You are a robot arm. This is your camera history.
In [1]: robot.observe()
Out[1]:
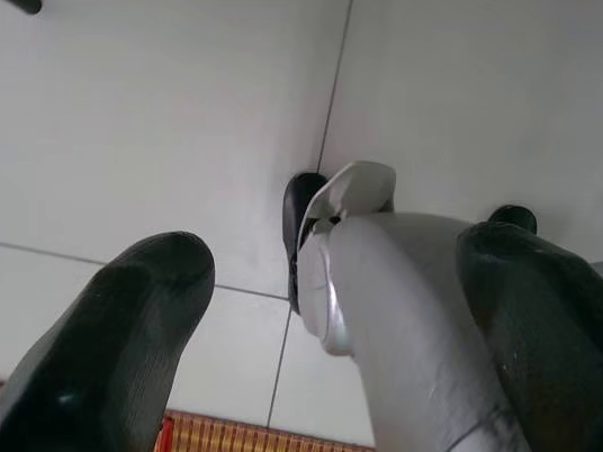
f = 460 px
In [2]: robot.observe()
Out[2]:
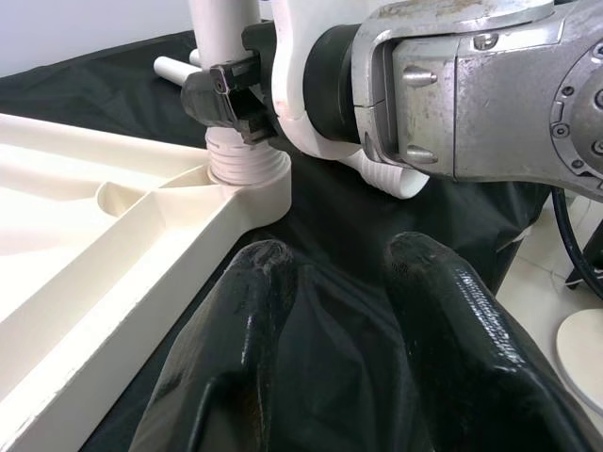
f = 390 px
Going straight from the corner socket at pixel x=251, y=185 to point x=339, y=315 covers 10 cm.
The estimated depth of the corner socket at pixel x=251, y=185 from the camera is 24 cm.
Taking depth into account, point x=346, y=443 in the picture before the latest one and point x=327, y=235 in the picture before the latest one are 49 cm apart.
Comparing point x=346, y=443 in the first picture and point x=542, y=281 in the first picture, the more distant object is point x=346, y=443 in the first picture.
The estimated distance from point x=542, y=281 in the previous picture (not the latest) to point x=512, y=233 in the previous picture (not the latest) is 2 cm.
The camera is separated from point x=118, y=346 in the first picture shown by 6 cm.
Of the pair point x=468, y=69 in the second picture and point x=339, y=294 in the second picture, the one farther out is point x=339, y=294 in the second picture.
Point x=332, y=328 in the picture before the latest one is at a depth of 26 cm.
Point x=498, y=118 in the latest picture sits 11 cm from the camera.
